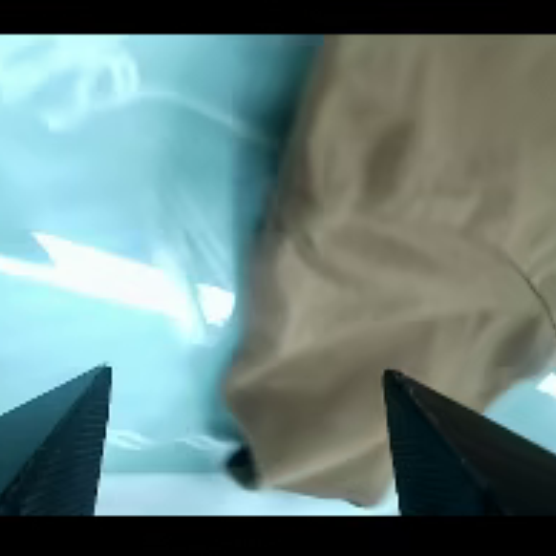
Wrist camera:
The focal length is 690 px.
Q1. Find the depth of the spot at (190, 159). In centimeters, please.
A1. Estimated at 19.8 centimeters.

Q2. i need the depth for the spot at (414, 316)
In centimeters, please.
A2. 28.9 centimeters.

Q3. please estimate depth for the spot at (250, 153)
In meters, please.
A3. 0.206 meters from the camera.

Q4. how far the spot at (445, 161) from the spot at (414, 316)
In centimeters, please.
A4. About 8.0 centimeters, straight-line.

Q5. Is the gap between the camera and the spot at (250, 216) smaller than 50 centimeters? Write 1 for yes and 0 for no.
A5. 1

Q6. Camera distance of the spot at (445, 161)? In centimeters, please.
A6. Approximately 23.0 centimeters.

